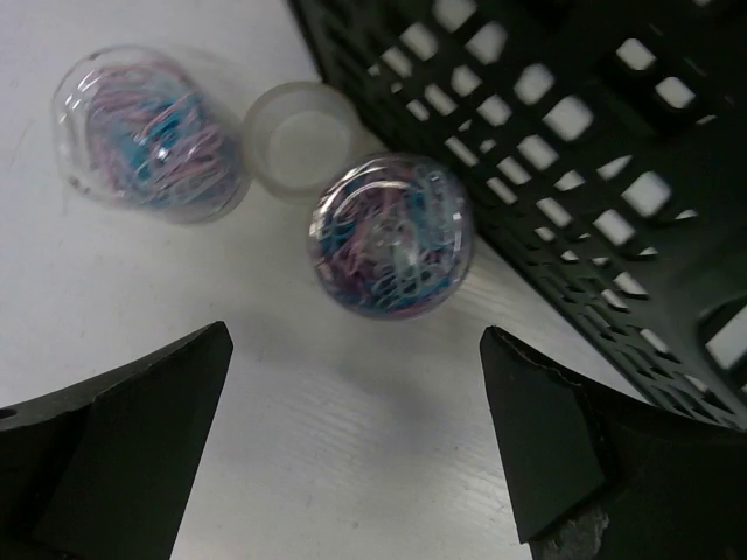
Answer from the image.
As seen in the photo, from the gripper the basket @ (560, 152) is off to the right.
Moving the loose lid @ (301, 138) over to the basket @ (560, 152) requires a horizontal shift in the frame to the right.
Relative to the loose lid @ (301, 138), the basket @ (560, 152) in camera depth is closer.
